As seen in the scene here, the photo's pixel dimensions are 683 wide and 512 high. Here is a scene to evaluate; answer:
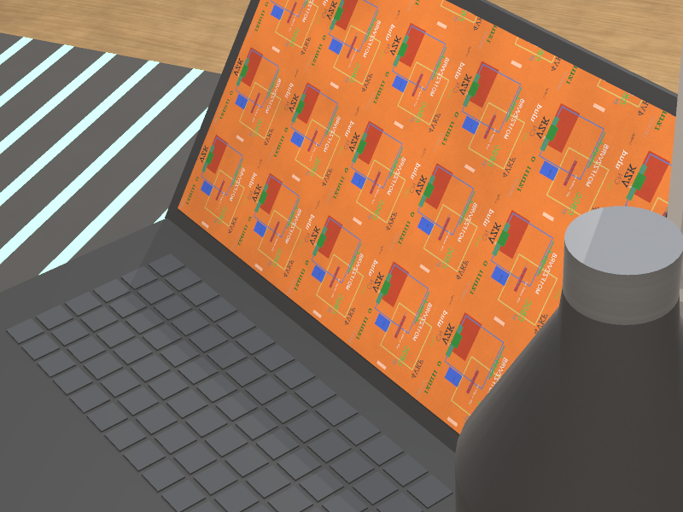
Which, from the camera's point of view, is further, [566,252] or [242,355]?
[242,355]

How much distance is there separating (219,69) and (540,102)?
2.045 metres

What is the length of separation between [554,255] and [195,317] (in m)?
0.230

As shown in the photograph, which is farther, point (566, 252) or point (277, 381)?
point (277, 381)

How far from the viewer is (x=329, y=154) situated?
825 mm

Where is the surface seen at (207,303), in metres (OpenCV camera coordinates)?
(-0.078, 0.027, 0.850)

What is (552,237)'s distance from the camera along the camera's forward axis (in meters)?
0.710

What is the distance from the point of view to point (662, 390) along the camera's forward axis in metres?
0.378

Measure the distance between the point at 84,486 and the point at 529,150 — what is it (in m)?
0.279

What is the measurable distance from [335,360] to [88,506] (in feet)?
0.524

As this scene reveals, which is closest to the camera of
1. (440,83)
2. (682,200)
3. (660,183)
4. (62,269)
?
(682,200)

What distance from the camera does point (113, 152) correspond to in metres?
1.013

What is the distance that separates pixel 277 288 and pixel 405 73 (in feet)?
0.483

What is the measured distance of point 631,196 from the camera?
681mm

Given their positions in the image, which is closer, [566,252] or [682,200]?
[566,252]

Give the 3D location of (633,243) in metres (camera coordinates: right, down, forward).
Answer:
(0.074, -0.003, 0.371)

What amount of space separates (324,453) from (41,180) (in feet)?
1.144

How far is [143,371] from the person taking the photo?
80.3 centimetres

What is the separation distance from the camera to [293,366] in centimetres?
79.9

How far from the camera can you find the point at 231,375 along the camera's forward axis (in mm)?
796

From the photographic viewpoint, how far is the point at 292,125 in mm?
850

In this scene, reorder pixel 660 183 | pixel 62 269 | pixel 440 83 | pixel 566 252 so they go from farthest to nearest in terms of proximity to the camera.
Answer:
pixel 62 269 > pixel 440 83 > pixel 660 183 > pixel 566 252

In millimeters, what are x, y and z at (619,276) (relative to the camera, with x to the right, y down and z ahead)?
(69, 5, 362)
